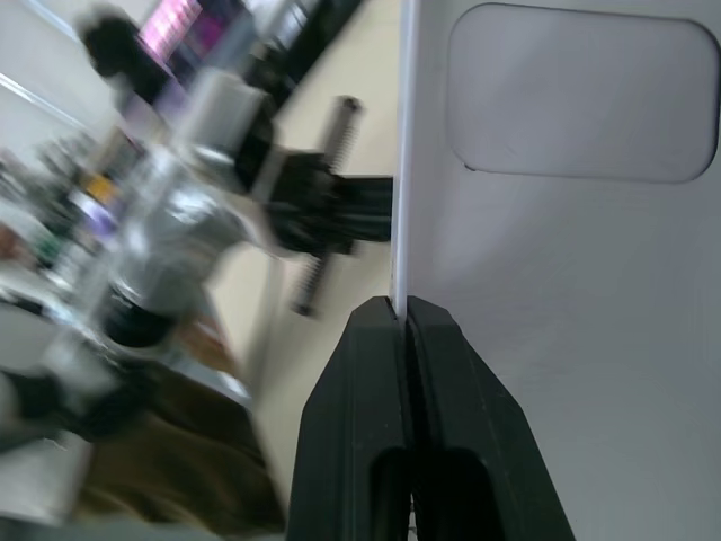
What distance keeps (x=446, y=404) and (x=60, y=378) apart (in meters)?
0.35

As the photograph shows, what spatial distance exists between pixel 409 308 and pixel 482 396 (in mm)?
24

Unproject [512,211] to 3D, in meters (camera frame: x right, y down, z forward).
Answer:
(0.041, -0.015, 0.116)

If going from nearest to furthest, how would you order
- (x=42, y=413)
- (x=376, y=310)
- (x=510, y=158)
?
(x=376, y=310), (x=510, y=158), (x=42, y=413)

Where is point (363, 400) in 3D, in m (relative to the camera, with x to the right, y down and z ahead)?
(0.001, 0.019, 0.065)

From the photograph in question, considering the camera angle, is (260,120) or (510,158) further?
(260,120)

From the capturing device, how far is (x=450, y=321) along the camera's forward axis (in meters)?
0.08

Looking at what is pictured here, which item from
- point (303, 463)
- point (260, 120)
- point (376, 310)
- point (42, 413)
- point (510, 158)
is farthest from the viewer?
point (42, 413)

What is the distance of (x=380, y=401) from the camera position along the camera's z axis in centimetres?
6.5

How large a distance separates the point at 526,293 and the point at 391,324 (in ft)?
0.16

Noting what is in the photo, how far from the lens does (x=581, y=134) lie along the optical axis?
0.12m

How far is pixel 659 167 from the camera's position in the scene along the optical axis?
0.414ft

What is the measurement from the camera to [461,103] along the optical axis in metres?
0.12

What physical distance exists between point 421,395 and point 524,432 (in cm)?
1.5

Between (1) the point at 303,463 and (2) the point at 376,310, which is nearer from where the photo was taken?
(1) the point at 303,463

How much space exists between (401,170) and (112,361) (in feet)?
1.04

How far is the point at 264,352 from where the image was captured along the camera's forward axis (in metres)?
0.40

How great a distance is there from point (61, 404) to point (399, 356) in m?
0.34

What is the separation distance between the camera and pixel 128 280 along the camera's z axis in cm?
29.5

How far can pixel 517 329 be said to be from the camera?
10.9cm

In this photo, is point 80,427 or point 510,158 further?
point 80,427

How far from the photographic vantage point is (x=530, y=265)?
0.374 feet

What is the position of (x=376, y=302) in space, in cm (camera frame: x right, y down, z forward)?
(0.4, 0.6, 8.9)
